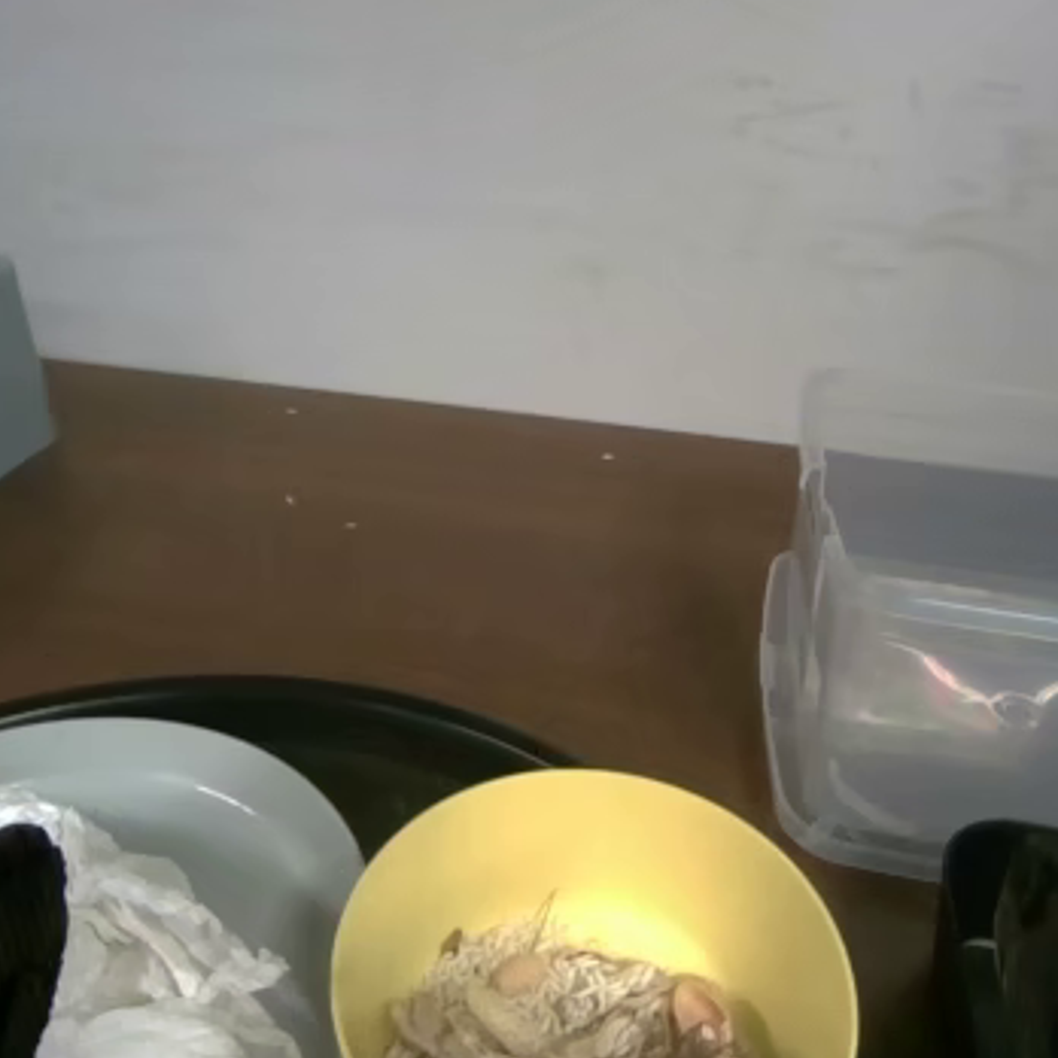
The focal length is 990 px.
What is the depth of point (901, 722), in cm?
28.8
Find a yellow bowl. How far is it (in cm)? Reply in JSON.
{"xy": [679, 892], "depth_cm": 26.6}
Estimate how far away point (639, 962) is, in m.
0.262
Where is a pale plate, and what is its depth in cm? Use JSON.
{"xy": [193, 798], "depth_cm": 31.8}
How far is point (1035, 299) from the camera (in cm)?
55.0
